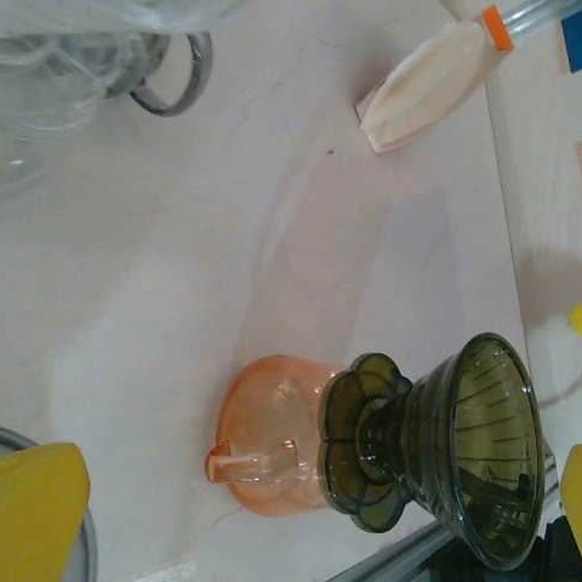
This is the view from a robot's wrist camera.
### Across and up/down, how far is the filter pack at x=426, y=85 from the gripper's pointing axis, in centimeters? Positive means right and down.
10.1, -5.2

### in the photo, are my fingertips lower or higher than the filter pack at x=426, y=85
lower

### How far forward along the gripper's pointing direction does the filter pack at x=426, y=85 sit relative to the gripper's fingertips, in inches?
17.0

